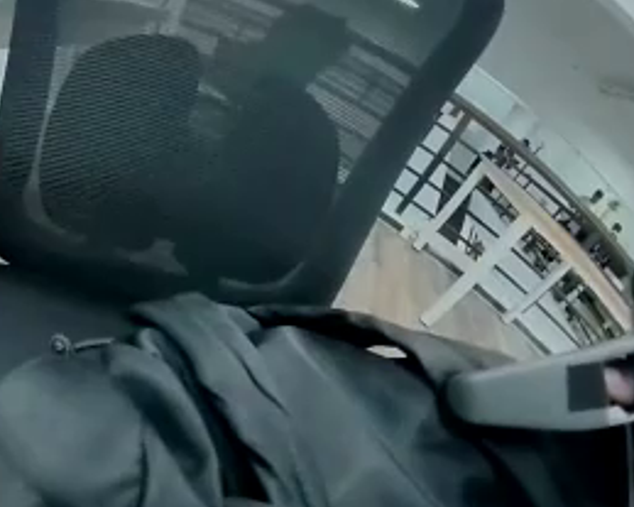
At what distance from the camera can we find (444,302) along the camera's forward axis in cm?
189.6

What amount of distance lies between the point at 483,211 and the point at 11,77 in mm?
3202

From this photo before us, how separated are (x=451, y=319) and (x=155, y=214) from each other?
6.770 ft

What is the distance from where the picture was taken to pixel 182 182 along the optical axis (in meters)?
0.379

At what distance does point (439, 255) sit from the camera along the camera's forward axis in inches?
109.79

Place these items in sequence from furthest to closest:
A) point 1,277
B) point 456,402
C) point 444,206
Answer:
point 444,206 > point 1,277 > point 456,402

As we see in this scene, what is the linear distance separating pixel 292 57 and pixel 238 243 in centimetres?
21.0

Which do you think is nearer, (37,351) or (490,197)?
(37,351)

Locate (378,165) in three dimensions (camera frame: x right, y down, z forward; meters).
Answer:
(0.072, -0.101, 0.454)

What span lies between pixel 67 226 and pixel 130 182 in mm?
91

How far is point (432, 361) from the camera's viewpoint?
19.2 cm

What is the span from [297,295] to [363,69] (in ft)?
0.898

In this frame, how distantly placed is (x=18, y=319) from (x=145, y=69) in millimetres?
301

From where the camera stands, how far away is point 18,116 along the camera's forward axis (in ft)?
0.909

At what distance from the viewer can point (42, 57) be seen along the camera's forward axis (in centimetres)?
27.3

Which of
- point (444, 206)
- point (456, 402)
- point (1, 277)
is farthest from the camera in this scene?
point (444, 206)

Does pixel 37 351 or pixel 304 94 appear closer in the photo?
pixel 37 351

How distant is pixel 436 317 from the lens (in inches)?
75.80

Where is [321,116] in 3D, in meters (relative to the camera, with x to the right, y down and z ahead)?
(0.010, -0.148, 0.413)

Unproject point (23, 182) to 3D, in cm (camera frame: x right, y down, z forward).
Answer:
(-29.4, -8.9, 30.3)

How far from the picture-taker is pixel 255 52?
363 mm

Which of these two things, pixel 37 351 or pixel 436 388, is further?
pixel 37 351

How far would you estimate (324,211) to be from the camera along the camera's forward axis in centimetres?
45.4
